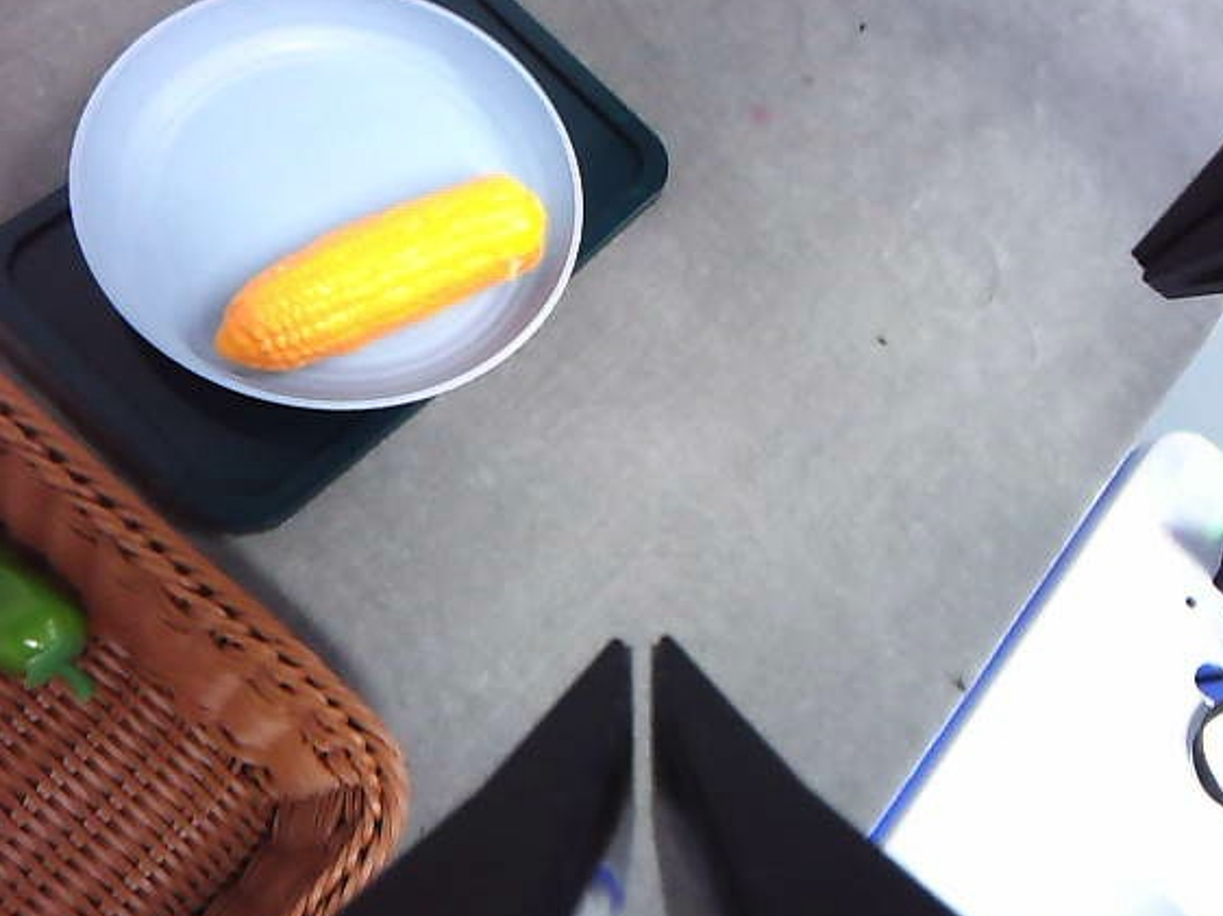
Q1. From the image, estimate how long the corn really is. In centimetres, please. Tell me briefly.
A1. It's about 14.3 centimetres long.

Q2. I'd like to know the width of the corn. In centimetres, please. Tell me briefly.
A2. Somewhere near 4.8 centimetres.

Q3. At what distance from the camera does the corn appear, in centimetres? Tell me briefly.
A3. The corn sits about 39.6 centimetres away.

